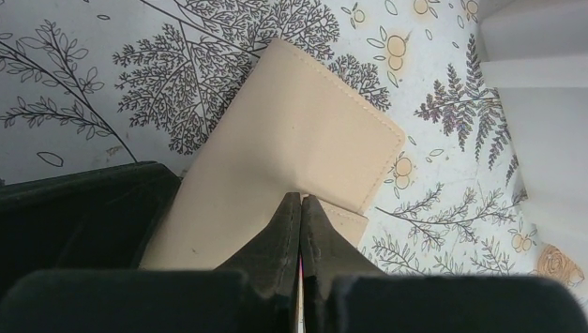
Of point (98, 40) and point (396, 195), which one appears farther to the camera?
point (396, 195)

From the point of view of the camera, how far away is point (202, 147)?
0.164 metres

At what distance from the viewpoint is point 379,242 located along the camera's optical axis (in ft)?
0.682

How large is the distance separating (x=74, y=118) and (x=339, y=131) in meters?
0.098

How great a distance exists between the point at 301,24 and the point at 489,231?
0.540 ft

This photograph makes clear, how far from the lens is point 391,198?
0.677 feet

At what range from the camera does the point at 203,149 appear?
0.160m

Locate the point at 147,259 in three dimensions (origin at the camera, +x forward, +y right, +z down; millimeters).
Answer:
(151, -54, 34)

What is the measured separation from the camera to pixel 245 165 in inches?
6.04

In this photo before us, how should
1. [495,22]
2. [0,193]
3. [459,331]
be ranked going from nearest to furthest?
[459,331] → [0,193] → [495,22]

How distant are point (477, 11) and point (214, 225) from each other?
17.2cm

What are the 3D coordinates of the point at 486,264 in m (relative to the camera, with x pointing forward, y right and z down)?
(0.233, 0.112, 0.057)

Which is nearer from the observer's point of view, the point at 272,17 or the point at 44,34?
the point at 44,34

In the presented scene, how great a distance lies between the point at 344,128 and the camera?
0.537 feet

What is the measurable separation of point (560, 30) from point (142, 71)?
173mm

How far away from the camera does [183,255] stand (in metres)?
0.152

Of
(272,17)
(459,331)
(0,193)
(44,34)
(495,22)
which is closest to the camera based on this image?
(459,331)

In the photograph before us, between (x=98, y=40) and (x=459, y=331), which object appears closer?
(x=459, y=331)

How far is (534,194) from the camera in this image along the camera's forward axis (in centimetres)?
23.9

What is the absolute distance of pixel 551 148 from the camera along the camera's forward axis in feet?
0.678

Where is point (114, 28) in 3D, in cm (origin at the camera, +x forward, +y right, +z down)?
(14.5, -6.4, -5.0)

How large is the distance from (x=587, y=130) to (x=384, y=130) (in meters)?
0.096
